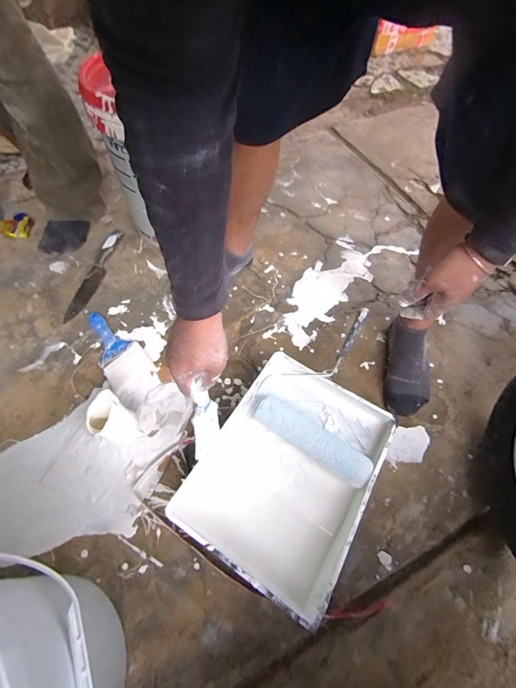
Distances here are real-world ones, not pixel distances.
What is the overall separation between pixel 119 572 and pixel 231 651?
0.711 ft

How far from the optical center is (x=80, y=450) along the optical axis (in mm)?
653

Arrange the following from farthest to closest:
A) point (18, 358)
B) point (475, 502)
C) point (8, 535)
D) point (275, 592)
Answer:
point (18, 358)
point (475, 502)
point (8, 535)
point (275, 592)

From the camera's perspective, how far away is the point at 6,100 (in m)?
0.687

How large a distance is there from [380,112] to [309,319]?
1131 mm

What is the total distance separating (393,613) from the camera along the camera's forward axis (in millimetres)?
543

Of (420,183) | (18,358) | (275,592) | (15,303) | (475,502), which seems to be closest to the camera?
(275,592)

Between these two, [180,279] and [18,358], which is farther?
[18,358]

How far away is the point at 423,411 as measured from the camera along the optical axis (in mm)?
733

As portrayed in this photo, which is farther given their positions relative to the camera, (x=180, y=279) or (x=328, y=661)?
(x=328, y=661)

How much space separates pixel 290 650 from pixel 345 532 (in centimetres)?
19.8

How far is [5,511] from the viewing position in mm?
592

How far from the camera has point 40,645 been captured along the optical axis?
390mm

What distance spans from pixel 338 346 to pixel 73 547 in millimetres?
667

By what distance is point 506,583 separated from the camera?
0.573 m

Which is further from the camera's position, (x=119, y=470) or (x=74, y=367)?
(x=74, y=367)

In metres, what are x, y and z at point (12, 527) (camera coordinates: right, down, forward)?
(-0.428, 0.320, 0.579)

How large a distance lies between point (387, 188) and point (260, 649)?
1.285 meters

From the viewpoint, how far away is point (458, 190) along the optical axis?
0.461 m

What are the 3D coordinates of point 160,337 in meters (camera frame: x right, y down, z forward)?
(-0.237, -0.015, 0.808)

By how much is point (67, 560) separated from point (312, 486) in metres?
0.435

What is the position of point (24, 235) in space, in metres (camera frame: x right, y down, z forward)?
(-0.668, -0.310, 0.950)

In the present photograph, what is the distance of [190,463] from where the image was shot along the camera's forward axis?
65.7 cm
